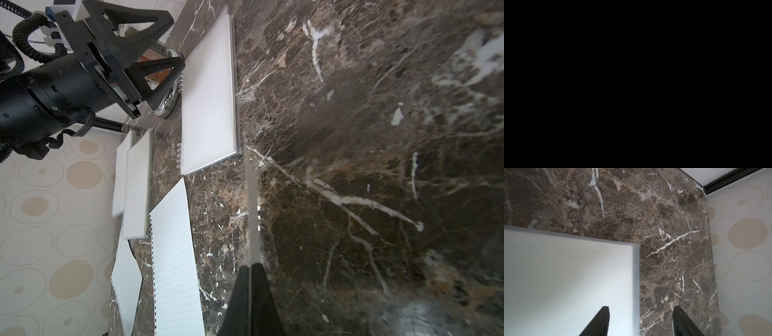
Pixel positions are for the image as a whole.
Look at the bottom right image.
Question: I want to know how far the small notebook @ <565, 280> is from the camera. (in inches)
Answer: About 4.7 inches from the camera.

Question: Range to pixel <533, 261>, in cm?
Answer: Its depth is about 10.7 centimetres.

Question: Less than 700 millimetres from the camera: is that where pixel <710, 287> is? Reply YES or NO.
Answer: YES

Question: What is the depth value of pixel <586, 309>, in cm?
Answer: It's about 12.9 centimetres away.

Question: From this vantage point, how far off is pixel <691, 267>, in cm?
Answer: Somewhere near 29.6 centimetres.

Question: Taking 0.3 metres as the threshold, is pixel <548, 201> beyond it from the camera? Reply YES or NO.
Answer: NO

